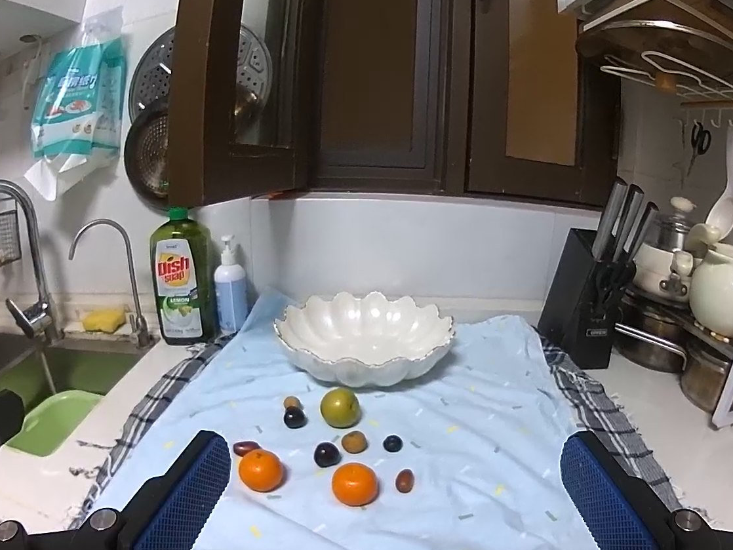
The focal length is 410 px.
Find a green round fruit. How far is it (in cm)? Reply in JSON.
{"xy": [339, 408], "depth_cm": 47.2}
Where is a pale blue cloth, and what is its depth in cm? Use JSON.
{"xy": [391, 543], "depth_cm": 31.7}
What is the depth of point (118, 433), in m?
0.42
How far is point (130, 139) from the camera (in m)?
0.60
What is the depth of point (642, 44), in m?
0.45
